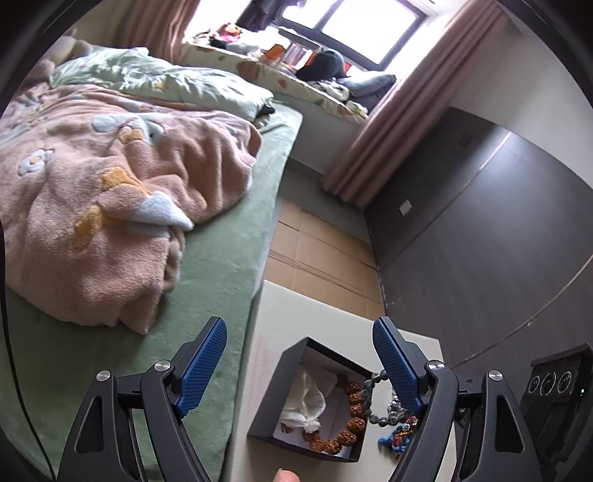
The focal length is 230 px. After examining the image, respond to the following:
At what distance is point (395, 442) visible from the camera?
0.224 meters

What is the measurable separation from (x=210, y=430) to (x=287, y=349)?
0.129m

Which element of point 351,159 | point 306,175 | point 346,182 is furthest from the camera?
point 306,175

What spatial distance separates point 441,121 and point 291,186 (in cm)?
121.7

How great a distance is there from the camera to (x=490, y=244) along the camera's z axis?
680 millimetres

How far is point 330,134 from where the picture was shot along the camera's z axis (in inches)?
57.28

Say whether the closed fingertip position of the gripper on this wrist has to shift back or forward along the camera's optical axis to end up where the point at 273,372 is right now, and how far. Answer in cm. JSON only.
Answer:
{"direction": "forward", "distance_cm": 11.0}

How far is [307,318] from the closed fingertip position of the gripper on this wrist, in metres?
0.196

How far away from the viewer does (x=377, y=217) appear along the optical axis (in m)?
1.597

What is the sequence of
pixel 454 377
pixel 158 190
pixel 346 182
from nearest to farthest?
pixel 454 377 < pixel 158 190 < pixel 346 182

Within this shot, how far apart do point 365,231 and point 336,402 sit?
1527 millimetres

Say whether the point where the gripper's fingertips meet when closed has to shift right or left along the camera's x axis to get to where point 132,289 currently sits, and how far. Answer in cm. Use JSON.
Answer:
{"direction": "left", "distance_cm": 14.9}

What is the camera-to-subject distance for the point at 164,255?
0.211m

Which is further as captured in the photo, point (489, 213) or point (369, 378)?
point (489, 213)

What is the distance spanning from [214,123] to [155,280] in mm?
398

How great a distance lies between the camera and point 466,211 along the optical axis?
2.791 feet

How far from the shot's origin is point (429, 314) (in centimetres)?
86.6

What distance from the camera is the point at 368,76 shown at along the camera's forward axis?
134.6cm

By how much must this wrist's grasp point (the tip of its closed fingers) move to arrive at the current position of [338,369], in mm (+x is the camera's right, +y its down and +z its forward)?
(48, 95, 112)

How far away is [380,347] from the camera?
0.100m

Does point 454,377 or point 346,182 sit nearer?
point 454,377

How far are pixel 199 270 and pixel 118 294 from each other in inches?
4.99

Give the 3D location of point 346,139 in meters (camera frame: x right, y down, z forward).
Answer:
(0.346, -0.853, 1.470)

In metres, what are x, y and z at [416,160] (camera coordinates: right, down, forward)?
(0.836, -0.693, 1.362)

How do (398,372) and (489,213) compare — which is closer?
(398,372)

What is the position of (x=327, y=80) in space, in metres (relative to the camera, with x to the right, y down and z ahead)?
(0.235, -1.438, 1.427)

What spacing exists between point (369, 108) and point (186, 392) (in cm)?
181.7
